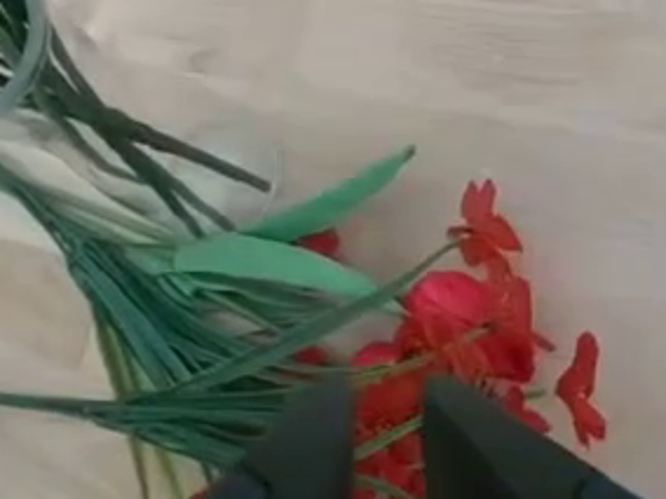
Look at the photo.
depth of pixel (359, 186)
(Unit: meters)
About 0.293 meters.

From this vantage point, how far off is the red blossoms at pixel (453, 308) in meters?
The camera is 0.258 meters from the red blossoms at pixel (453, 308).

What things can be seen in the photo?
red flowers, green stems, green leaves, dark gripper fingers, pale surface

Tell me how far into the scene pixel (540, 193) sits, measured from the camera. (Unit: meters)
0.285 meters or so.

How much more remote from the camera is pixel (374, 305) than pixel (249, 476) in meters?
Pixel (374, 305) is farther by 0.201 meters.

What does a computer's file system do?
It organizes how files are stored, named and found on a storage device.

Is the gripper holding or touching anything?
The dark gripper fingers are over the flowers, but it isn't clear whether they are touching or holding any.

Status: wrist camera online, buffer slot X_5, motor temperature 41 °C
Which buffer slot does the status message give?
X_5

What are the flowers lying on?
a pale, wood-like surface

